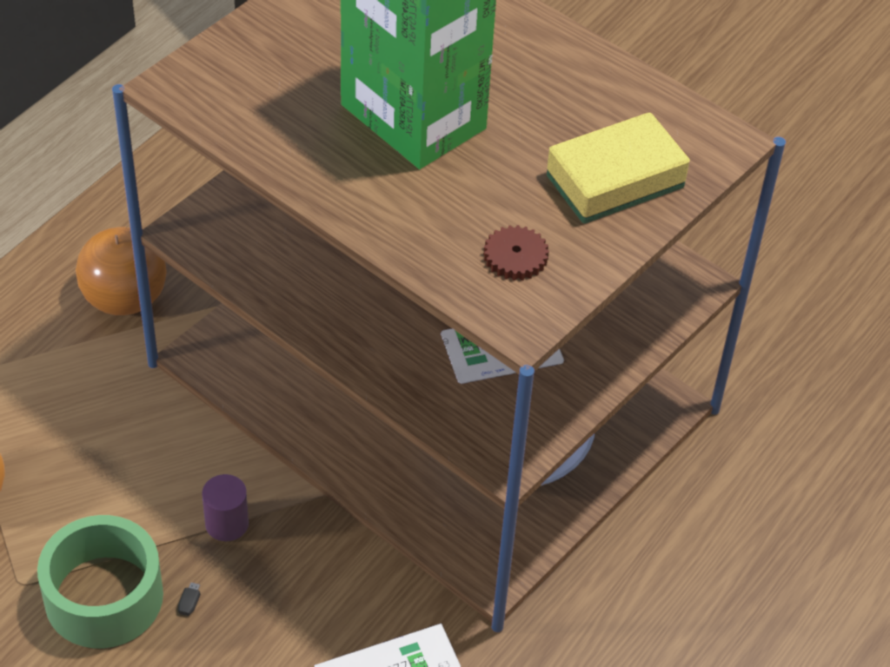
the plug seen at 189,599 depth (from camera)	5 ft
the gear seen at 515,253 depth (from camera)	4 ft
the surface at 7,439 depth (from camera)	5 ft
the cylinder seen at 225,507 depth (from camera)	5 ft
